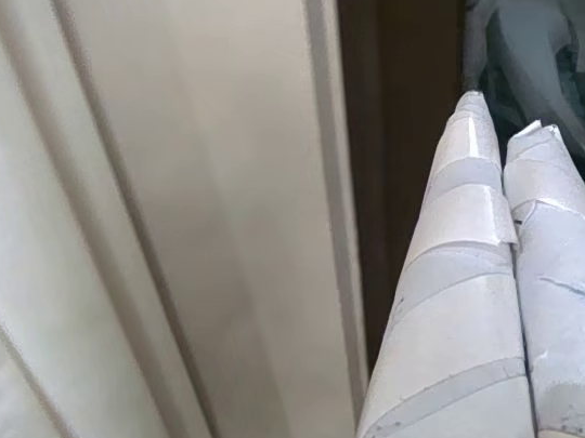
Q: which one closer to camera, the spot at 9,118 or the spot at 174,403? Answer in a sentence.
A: The spot at 9,118 is in front.
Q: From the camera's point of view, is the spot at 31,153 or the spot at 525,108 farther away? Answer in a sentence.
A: The spot at 525,108 lies farther out.
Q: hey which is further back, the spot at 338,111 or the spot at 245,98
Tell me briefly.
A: Farther: the spot at 338,111
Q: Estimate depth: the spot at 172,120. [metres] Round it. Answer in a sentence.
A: It's about 0.58 m away.
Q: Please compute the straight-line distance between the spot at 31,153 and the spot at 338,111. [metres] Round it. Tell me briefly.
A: roughly 0.26 m
